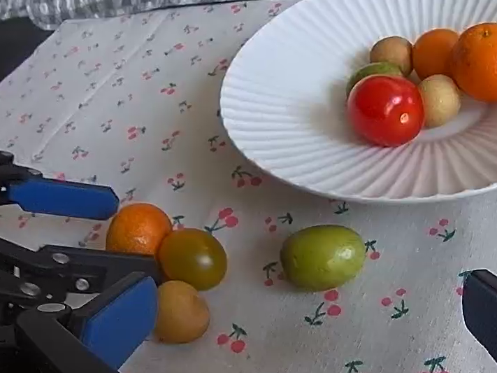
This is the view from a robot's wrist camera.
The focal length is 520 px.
- Would a rightward swipe starting at the green fruit seen at (319, 257), as seen by the camera, head toward the large orange seen at (491, 58)?
a: yes
b: no
- a: yes
- Which direction, right or left, would a camera pan that heads away from the large orange seen at (491, 58)?
a: right
b: left
- b: left
